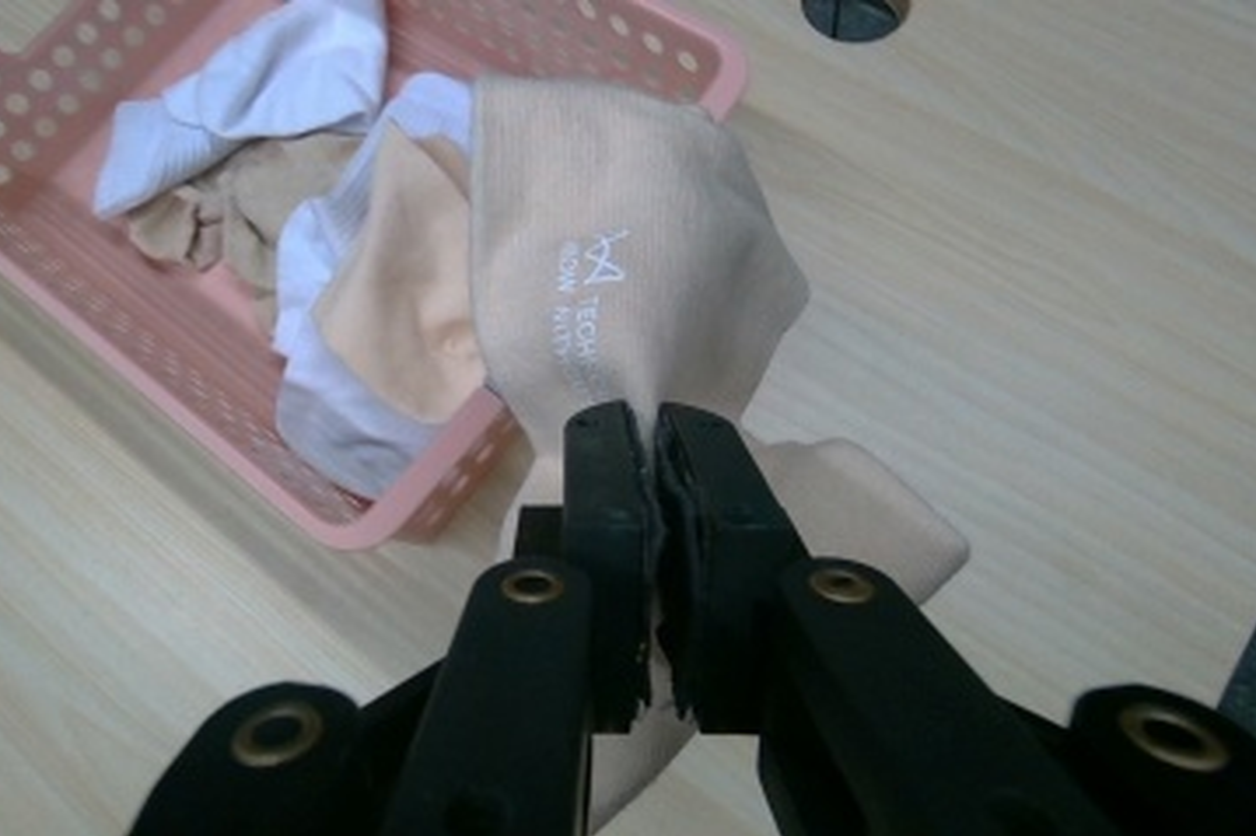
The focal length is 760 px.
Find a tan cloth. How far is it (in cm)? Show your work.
Location: (393, 302)
Opposite edges: (383, 142), (406, 414)
Size in the image = sqrt((406 - 383)**2 + (414 - 142)**2) = 273 px
True size ~ 10.8 cm
Distance = focal length * true size / size in the image = 760 * 10.8 / 273 = 30.1 cm
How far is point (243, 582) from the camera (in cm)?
30.6
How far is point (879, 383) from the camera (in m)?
0.302
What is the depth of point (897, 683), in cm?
5.8
